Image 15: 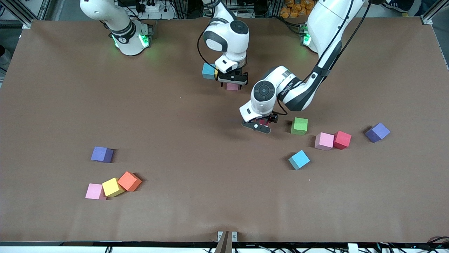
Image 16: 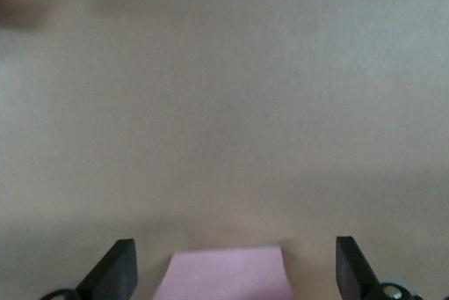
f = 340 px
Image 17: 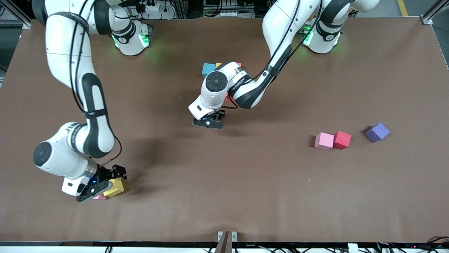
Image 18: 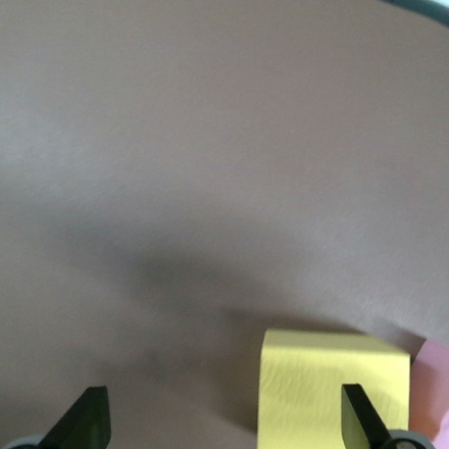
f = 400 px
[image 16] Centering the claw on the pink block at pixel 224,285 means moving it 0.006 m left and 0.018 m down.
